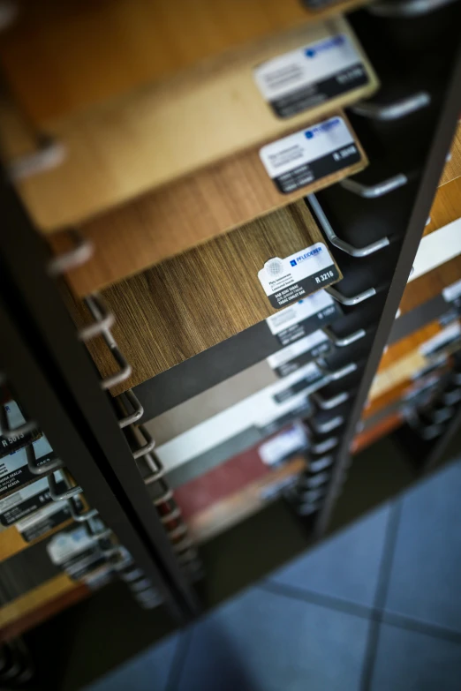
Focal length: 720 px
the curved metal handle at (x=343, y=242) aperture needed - 0.09 m
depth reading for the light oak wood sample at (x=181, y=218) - 0.62 m
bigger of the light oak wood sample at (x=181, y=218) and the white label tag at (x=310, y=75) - the light oak wood sample
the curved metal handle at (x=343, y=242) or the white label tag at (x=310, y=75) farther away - the curved metal handle
